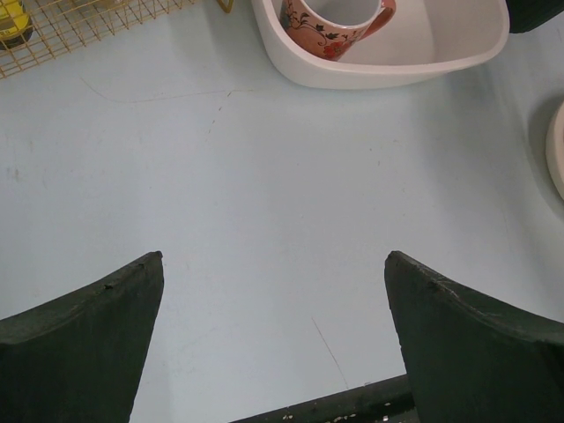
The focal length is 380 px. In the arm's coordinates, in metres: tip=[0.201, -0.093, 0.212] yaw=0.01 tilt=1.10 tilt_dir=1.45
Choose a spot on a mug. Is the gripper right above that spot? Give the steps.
Mug: at (325, 24)
Going straight down, the gripper lands at: (219, 279)
Offset right in the image ≈ 0.070 m
Offset up in the image ≈ 0.200 m
Image right, in the arm's axes = (cos(yaw), sin(yaw)) = (cos(0.01), sin(0.01)) = (1.000, 0.010)
Image up, in the arm's axes = (-sin(yaw), cos(yaw)) = (-0.010, 1.000)
Move = offset right × image right + offset up × image up = 0.070 × (1.000, 0.010) + 0.200 × (-0.010, 1.000) = (0.068, 0.201) m
Goal = tip + move = (0.201, -0.093) + (0.068, 0.201) = (0.269, 0.108) m
Distance to move = √(0.068² + 0.201²) = 0.212 m
Lined up (within 0.02 m)? 0.212 ≥ 0.02, so no
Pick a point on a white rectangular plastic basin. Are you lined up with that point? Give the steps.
White rectangular plastic basin: at (444, 35)
Going straight down, the gripper lands at: (219, 279)
Offset right in the image ≈ 0.264 m
Offset up in the image ≈ 0.292 m
Image right, in the arm's axes = (cos(yaw), sin(yaw)) = (cos(0.01), sin(0.01)) = (1.000, 0.010)
Image up, in the arm's axes = (-sin(yaw), cos(yaw)) = (-0.010, 1.000)
Move = offset right × image right + offset up × image up = 0.264 × (1.000, 0.010) + 0.292 × (-0.010, 1.000) = (0.261, 0.295) m
Goal = tip + move = (0.201, -0.093) + (0.261, 0.295) = (0.462, 0.202) m
Distance to move = √(0.261² + 0.295²) = 0.394 m
Lined up (within 0.02 m)? 0.394 ≥ 0.02, so no
